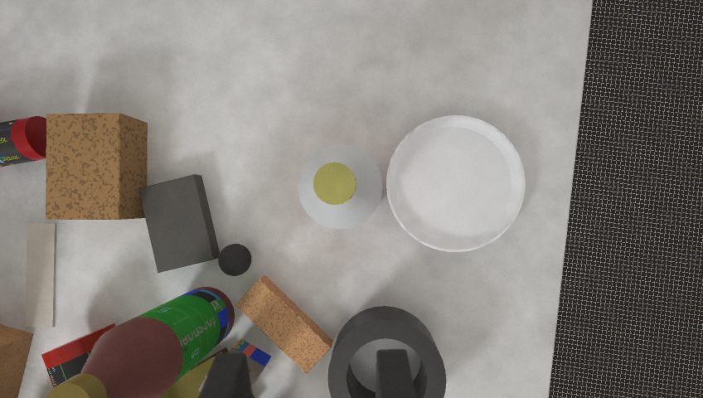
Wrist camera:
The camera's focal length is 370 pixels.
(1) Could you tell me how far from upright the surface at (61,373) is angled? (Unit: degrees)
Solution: Roughly 88 deg.
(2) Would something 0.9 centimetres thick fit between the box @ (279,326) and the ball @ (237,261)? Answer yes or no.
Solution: Yes.
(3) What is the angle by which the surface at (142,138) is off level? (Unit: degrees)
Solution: Roughly 90 deg.
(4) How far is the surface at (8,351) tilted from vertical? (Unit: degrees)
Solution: Roughly 0 deg.
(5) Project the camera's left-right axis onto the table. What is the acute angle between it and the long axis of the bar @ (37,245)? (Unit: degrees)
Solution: Roughly 90 deg.
